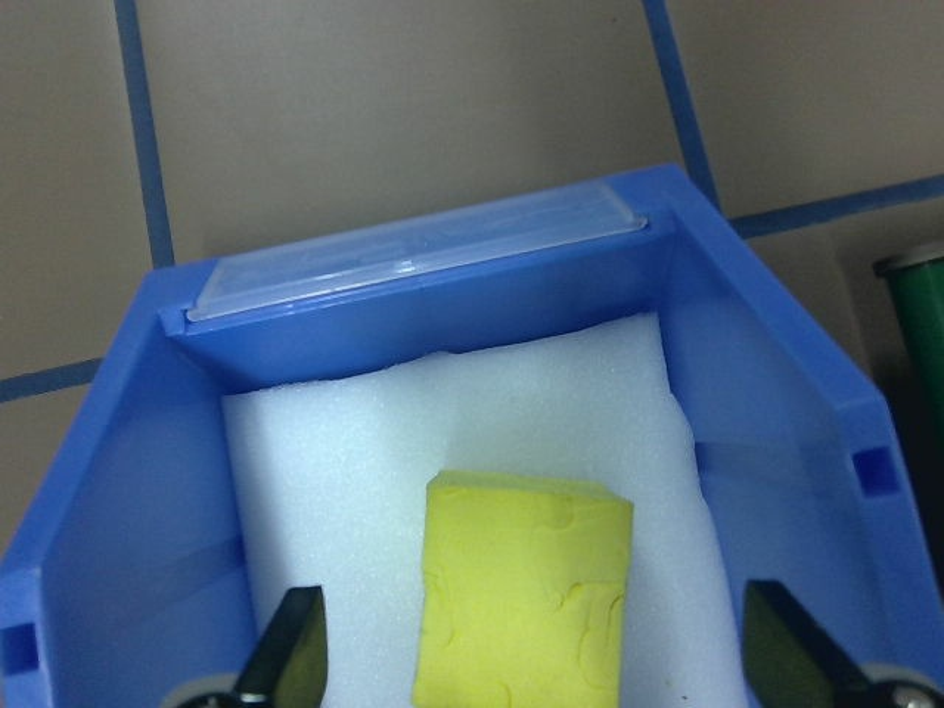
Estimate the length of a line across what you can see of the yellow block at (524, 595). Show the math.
Actual size: about 5.5 cm
Endpoints: (425, 588), (624, 603)
Size in the image = sqrt((624 - 425)^2 + (603 - 588)^2) = 200 px
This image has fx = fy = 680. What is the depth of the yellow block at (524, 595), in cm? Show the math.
Depth = focal length * actual size / size in the image = 680 * 5.5 / 200 = 18.7 cm
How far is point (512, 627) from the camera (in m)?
0.190
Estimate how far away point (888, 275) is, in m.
0.231
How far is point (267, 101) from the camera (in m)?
0.301
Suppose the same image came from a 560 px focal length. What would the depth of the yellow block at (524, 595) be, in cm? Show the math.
Depth = focal length * actual size / size in the image = 560 * 5.5 / 200 = 15.4 cm
